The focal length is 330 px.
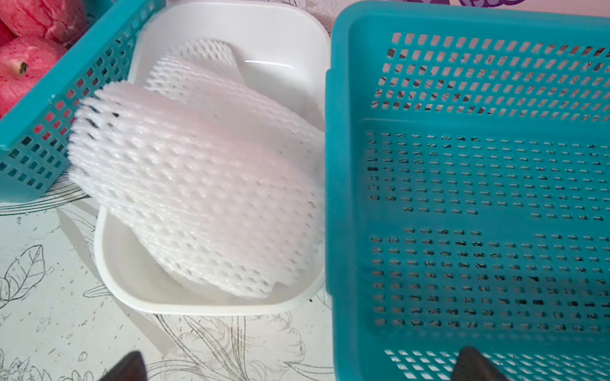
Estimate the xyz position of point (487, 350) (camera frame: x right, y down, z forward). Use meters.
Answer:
(0.143, 0.116, 0.267)

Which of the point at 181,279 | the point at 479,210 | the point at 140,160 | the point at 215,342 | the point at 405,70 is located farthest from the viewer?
the point at 479,210

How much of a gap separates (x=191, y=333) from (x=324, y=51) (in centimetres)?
24.2

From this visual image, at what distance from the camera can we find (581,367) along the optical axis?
0.24 meters

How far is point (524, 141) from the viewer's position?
0.34 metres

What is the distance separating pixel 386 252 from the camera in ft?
0.96

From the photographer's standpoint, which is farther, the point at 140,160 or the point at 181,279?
the point at 181,279

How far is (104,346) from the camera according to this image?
0.26 meters

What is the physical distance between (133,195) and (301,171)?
0.11 metres

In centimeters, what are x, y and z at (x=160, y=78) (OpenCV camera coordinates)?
(-10.5, -7.6, 23.9)

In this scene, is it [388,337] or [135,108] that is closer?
[135,108]

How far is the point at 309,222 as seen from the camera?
222 millimetres

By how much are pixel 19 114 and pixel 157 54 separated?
0.11m

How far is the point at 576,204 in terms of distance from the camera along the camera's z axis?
1.052 feet

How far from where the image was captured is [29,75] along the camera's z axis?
0.812 feet

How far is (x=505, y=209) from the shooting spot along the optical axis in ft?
1.03

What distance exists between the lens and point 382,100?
0.32 meters

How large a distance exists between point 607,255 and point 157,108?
0.39 m

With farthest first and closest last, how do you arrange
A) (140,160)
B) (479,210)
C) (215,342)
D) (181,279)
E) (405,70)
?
1. (479,210)
2. (405,70)
3. (215,342)
4. (181,279)
5. (140,160)

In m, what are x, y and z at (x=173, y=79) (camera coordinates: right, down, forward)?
(-0.096, -0.076, 0.240)

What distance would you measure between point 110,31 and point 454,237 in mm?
311

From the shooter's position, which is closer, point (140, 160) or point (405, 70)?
point (140, 160)

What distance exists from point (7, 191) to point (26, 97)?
8.0cm
